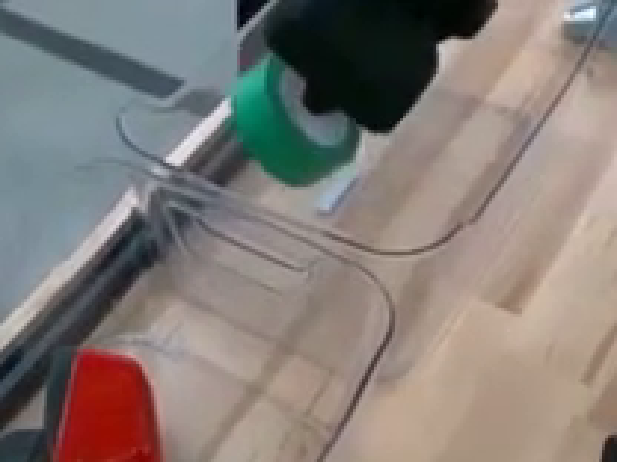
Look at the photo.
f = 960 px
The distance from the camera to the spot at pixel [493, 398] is 46.8 cm.
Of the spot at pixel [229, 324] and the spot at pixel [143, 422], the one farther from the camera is the spot at pixel [229, 324].
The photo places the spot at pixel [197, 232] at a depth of 54.1 cm.
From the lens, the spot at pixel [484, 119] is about 61.2 cm away.
